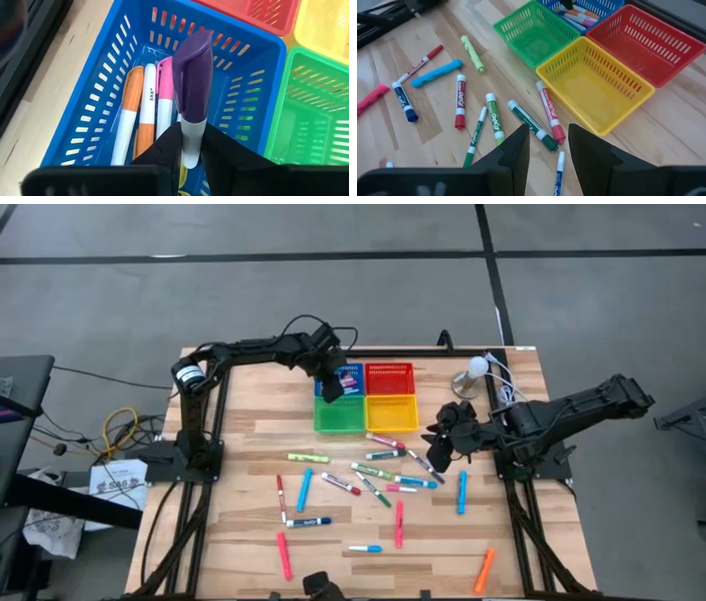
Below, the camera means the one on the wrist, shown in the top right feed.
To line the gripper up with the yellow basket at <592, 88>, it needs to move 10 centimetres right.
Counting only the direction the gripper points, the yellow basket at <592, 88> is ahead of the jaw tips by 22 centimetres.
